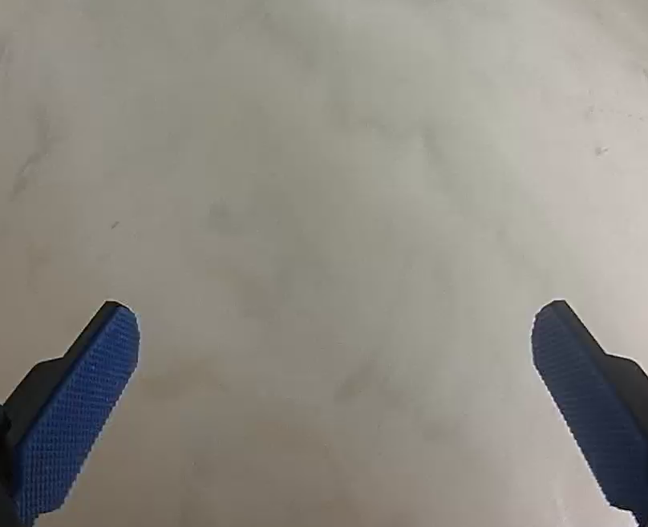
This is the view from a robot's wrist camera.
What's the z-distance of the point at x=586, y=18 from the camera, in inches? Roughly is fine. 13
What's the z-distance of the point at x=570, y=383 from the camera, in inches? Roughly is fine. 4
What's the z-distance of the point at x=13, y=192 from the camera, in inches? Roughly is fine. 9
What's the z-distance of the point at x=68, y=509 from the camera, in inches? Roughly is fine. 8
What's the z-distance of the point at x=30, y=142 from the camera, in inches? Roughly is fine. 10
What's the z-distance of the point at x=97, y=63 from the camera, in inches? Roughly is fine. 10
